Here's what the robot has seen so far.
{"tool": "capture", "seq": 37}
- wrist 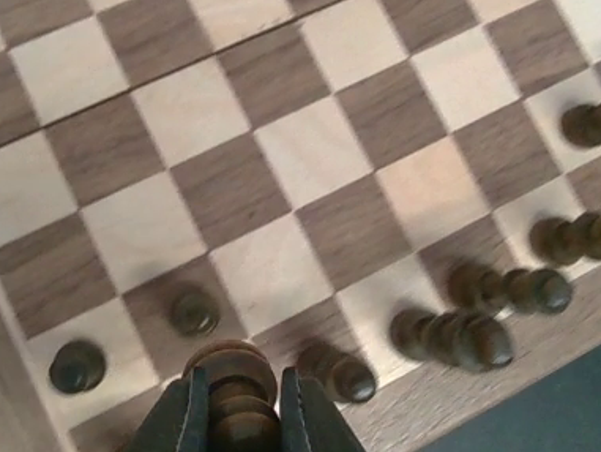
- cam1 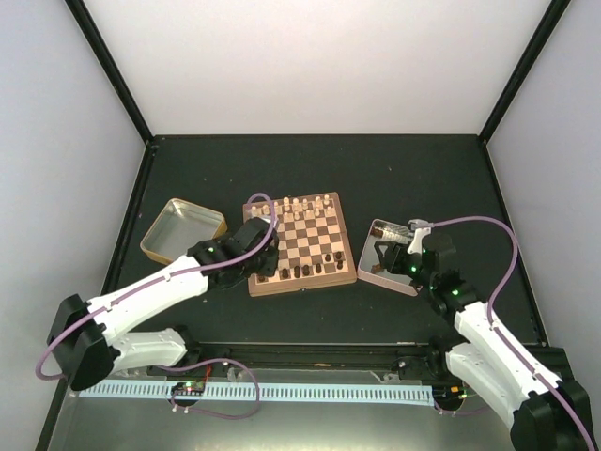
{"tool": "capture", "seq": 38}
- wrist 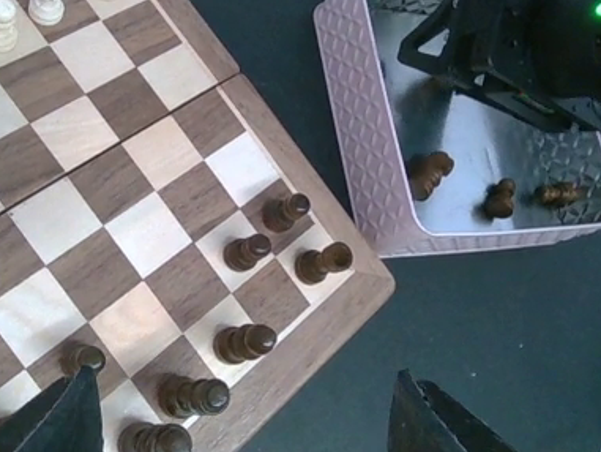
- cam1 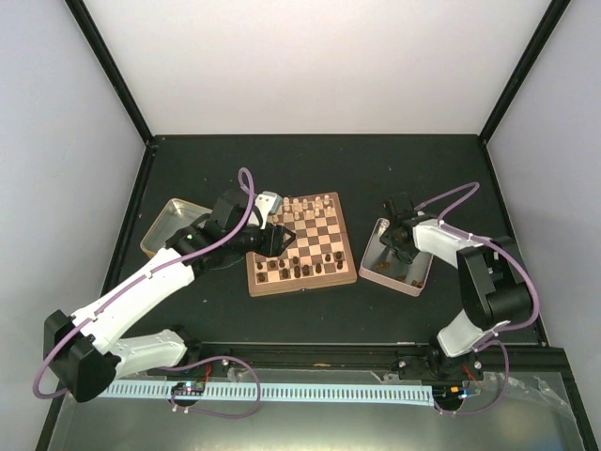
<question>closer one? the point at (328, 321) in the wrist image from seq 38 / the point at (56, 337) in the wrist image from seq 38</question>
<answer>The point at (56, 337) in the wrist image from seq 38.</answer>
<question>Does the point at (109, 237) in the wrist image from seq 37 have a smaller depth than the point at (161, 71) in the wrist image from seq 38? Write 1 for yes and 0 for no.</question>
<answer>1</answer>
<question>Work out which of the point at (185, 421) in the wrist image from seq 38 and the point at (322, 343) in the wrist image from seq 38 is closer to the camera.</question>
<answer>The point at (185, 421) in the wrist image from seq 38.</answer>
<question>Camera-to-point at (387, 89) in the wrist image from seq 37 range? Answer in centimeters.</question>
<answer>21.3 cm.</answer>
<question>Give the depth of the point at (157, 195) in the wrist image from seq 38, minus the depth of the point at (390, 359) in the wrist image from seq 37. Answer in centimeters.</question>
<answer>8.3 cm.</answer>
